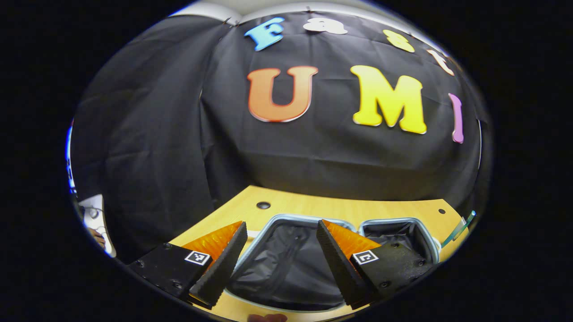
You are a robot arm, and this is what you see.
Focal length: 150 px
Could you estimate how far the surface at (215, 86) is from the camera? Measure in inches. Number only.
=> 21.6
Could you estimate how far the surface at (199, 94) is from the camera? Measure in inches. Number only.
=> 21.4
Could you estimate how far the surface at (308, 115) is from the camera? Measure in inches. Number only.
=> 19.6
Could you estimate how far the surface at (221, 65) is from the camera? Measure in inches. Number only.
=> 20.6
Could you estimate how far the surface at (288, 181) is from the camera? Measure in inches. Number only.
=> 22.9
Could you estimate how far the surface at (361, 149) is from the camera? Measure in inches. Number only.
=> 18.2
